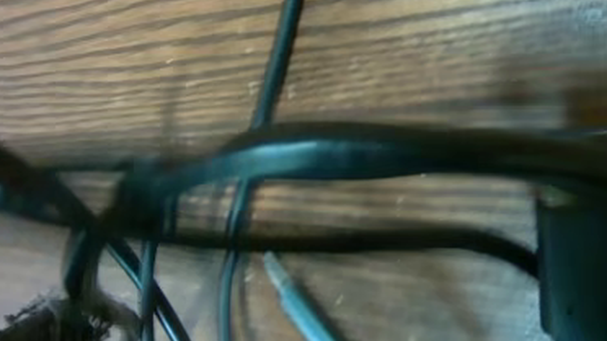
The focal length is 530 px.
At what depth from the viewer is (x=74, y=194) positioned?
21.3cm

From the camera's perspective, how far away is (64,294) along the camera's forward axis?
240 mm

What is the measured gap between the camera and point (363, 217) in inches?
5.22

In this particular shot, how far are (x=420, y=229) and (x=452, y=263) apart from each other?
0.011 metres

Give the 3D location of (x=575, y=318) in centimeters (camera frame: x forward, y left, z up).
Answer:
(9.5, -5.1, -2.8)

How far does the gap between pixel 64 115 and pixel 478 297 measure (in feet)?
0.519

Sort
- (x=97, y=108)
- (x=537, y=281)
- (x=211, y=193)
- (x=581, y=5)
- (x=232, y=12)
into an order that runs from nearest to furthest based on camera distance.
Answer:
1. (x=581, y=5)
2. (x=537, y=281)
3. (x=232, y=12)
4. (x=211, y=193)
5. (x=97, y=108)

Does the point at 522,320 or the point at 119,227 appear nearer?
the point at 522,320

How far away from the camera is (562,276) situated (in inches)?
3.71

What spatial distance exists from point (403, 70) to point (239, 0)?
0.163ft

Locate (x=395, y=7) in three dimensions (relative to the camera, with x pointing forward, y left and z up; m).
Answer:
(0.111, -0.020, 0.035)

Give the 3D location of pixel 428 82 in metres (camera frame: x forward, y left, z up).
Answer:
(0.112, -0.027, 0.019)

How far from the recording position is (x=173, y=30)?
154mm

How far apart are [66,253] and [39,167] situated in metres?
0.036

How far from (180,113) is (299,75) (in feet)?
0.156

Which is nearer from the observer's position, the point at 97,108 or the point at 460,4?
the point at 460,4

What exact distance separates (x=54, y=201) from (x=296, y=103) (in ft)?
0.435

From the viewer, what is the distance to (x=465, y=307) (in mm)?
122

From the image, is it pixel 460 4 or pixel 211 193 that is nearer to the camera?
pixel 460 4

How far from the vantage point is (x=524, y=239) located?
0.108 metres

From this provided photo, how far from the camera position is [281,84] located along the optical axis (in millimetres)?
136

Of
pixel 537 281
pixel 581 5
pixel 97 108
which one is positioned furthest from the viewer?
pixel 97 108

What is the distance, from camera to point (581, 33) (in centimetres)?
9.0
